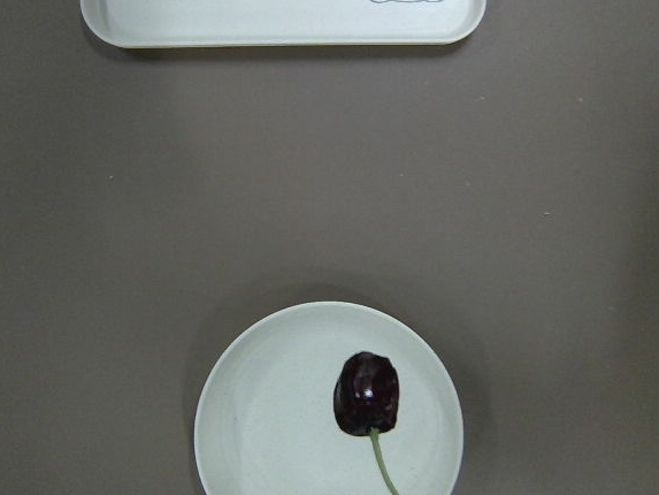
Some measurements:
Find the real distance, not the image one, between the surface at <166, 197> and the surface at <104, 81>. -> about 10.1cm
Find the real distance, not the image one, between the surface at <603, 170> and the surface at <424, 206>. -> about 14.6cm
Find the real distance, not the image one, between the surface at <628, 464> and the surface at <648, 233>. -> about 18.7cm
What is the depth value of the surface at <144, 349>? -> about 41.1cm
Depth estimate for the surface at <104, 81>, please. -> about 40.5cm
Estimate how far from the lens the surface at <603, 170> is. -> about 42.4cm
